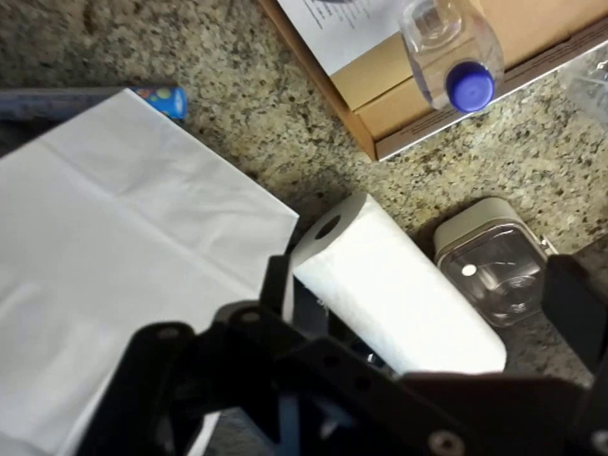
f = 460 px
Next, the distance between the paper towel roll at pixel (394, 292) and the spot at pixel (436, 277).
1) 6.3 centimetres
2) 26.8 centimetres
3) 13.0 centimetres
1) 6.3 centimetres
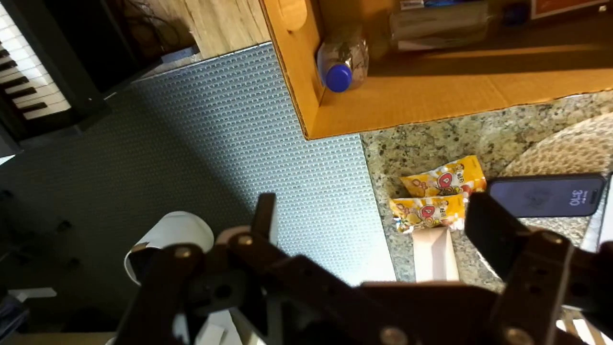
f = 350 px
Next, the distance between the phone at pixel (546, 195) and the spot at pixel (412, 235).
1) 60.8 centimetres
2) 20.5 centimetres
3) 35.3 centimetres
2) 20.5 centimetres
